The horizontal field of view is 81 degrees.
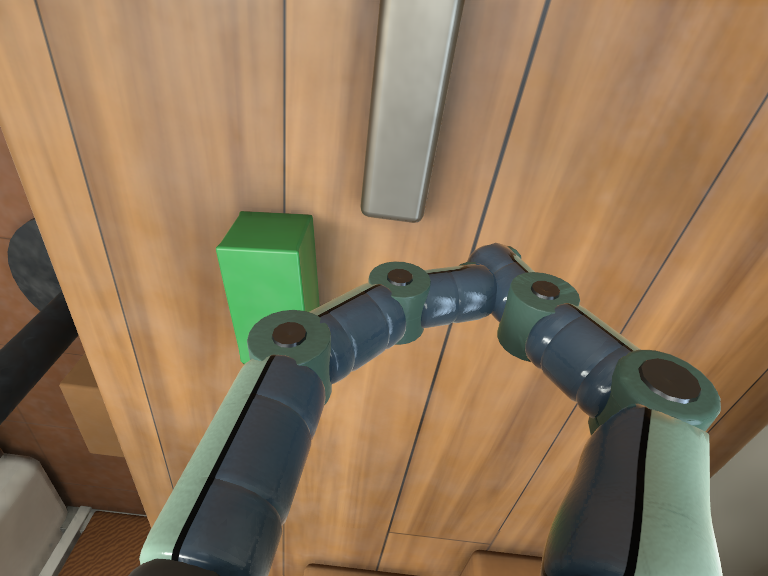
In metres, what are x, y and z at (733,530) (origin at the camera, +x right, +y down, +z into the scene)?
(0.466, 0.323, 0.599)

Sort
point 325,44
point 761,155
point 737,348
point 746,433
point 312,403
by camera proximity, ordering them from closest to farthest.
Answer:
point 312,403 < point 325,44 < point 761,155 < point 737,348 < point 746,433

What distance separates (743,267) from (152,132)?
39.5cm

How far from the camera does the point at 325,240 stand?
31.1 cm

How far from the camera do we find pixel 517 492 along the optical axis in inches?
19.30

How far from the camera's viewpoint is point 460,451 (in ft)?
1.48

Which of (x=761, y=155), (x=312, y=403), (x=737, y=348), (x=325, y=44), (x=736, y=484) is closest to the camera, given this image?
(x=312, y=403)

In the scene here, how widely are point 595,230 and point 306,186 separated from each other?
0.19 m

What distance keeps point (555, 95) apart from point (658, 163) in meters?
0.08

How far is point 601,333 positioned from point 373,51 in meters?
0.22

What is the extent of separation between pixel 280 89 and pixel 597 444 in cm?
25.2

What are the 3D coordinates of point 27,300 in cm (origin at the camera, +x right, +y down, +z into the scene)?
(-103.5, 3.6, 130.3)

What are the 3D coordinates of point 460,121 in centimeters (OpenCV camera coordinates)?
(4.4, -9.6, 25.8)

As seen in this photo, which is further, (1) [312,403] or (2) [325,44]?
(2) [325,44]

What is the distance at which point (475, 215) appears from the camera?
0.29 m

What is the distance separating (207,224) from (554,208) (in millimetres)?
231

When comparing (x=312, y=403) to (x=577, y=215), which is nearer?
(x=312, y=403)

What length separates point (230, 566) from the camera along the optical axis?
41 millimetres

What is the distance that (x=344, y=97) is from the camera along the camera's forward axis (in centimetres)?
25.4

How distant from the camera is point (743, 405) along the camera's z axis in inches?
15.29

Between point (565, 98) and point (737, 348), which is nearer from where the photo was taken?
point (565, 98)

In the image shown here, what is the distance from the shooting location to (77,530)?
1.95 metres

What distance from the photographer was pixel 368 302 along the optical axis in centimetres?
7.0
